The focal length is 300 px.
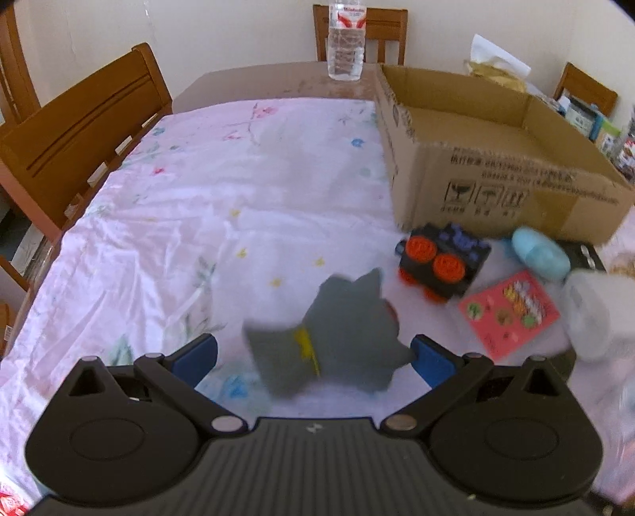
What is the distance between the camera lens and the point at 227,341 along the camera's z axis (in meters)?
0.163

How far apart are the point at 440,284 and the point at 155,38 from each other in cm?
149.6

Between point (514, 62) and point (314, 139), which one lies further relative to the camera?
point (514, 62)

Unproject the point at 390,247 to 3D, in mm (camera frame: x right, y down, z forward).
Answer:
(54, -14, 206)

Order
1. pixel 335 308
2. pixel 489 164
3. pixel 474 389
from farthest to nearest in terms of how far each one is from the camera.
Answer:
pixel 489 164 > pixel 335 308 > pixel 474 389

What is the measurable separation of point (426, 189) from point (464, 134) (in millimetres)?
199

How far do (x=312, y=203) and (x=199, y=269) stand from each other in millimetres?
103

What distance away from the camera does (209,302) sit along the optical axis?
7.03 inches

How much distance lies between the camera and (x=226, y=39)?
0.953 metres

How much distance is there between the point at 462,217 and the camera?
19.8cm

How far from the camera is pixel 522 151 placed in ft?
0.952

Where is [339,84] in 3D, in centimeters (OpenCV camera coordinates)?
(4.3, -31.8, 44.4)

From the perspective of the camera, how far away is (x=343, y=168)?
0.875ft

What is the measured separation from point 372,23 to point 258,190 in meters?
1.148

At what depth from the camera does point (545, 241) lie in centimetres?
17.0

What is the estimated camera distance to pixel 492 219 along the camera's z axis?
196 millimetres

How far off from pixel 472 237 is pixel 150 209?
0.264m

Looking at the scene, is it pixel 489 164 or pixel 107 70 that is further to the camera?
pixel 107 70

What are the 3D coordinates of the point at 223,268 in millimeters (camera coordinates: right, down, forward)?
(-62, 1, 195)

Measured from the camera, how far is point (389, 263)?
19.8 centimetres

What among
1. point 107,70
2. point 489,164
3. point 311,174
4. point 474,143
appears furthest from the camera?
point 107,70

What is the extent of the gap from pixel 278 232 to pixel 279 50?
1.214 meters
